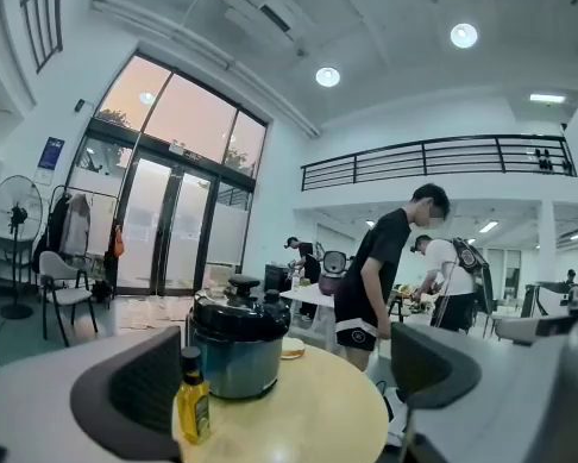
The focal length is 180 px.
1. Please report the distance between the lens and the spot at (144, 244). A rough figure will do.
The spot at (144, 244) sits about 254 cm away.
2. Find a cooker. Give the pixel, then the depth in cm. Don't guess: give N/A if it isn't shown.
(236, 348), 30 cm
